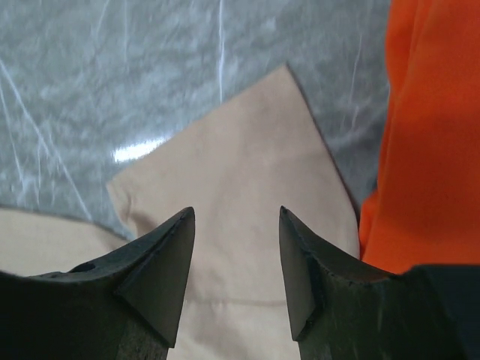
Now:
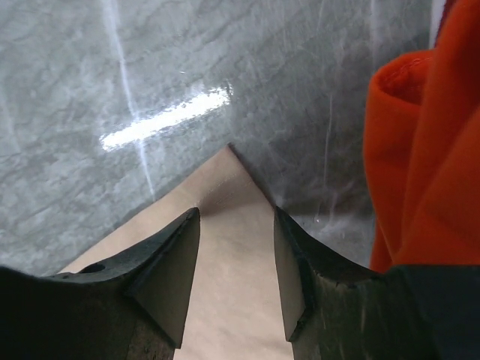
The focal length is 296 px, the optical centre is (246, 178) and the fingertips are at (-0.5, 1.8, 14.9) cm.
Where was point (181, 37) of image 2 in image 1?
out of view
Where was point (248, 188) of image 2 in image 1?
[296, 99]
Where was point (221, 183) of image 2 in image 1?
[276, 94]
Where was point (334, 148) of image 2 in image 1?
[359, 71]
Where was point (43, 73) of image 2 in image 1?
[163, 4]
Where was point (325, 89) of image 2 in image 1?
[357, 29]
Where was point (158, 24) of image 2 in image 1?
out of view
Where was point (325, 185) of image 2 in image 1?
[350, 100]
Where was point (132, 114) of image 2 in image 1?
[219, 39]
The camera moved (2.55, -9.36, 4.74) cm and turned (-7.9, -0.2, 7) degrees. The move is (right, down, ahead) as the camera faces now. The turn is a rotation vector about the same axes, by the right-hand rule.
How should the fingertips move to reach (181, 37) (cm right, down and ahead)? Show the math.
In image 1: out of view, so can't triangulate
Depth by eye ≈ 13.1 cm
Right of the camera = (x - centre x) × depth / focal length = (181 - 246) × 13.1 / 296 = -2.9 cm
Down from the camera = (y - centre y) × depth / focal length = (37 - 178) × 13.1 / 296 = -6.2 cm
From the fingertips = (right, down, depth) - fingertips = (-2.9, -6.2, 13.1) - (-0.5, 1.8, 14.9) = (-2.4, -8.0, -1.8) cm
If I closed now, would that point be between the fingertips? no
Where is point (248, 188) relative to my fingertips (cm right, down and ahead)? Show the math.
In image 1: (296, 99)
Lens distortion: small
With the camera's turn undone = (296, 99) rotated by (7.9, 0.2, -7) degrees = (286, 47)
Shift in y = 47 - 188 = -141 px
Pixels from centre = 47 - 178 = -131 px
Depth = (focal length × move down - pixels from centre × move ahead) / shift = (296 × (-9.36) - (-131) × 4.74) / (-141) = (-2770.56 - (-620.94)) / (-141) = -2149.62 / (-141) = 15.2 cm
Right of the camera = (x - centre x) × depth / focal length = (248 - 246) × 15.2 / 296 = 0.1 cm
Down from the camera = (y - centre y) × depth / focal length = (188 - 178) × 15.2 / 296 = 0.5 cm
From the fingertips = (right, down, depth) - fingertips = (0.1, 0.5, 15.2) - (-0.5, 1.8, 14.9) = (0.6, -1.3, 0.3) cm
If I closed now, would that point be between the fingertips? maybe
